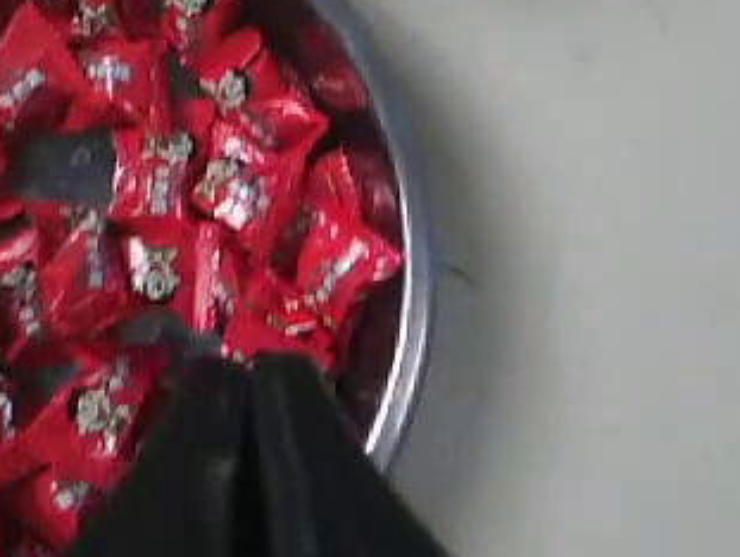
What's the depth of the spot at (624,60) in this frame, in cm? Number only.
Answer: 34.2
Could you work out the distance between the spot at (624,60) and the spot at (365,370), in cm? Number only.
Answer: 12.0
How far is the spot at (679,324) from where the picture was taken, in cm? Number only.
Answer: 34.1
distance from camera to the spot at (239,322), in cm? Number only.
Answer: 30.7
